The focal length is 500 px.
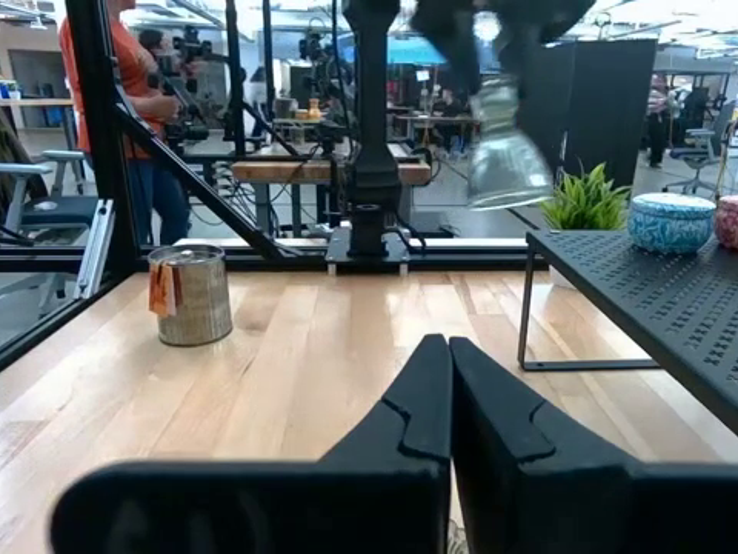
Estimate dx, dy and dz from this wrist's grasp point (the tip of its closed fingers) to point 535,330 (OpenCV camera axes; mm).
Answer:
(176, 43, 461)

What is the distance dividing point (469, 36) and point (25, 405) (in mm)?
475

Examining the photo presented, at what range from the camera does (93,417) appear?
0.422 meters

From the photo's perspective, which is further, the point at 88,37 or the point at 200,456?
the point at 88,37

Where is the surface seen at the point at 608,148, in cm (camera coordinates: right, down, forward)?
(185.2, -99.3, 373.3)

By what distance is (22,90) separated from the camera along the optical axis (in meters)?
4.103

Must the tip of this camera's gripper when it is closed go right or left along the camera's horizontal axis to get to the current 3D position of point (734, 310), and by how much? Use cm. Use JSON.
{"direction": "right", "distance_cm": 19.6}

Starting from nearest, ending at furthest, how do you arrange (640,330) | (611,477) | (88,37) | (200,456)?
(611,477), (640,330), (200,456), (88,37)

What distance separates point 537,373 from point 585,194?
0.296 meters

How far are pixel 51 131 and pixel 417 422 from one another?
5149 mm

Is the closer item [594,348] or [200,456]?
[200,456]

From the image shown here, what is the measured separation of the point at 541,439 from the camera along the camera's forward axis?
0.062 meters

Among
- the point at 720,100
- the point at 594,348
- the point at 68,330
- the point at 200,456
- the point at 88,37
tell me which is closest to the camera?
the point at 200,456

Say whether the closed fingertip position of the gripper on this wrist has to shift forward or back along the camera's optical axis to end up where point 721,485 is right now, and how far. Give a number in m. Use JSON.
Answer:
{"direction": "back", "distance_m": 0.075}

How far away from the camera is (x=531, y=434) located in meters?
0.064

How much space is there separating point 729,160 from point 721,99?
590mm

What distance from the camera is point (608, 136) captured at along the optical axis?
371.0cm

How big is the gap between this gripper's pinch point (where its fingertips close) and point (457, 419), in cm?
2.4

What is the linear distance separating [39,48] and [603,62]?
4.402m

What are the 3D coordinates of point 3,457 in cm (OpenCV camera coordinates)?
(-26.3, 13.1, 37.7)

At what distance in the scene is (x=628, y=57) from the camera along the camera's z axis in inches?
139.64

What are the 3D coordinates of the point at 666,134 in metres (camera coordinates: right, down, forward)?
(2.534, -1.211, 4.061)

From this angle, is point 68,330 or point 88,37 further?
point 88,37

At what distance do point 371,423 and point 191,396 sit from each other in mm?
419

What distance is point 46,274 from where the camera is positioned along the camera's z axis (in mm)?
740

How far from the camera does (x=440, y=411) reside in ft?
0.234

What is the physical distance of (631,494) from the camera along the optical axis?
3.5 cm
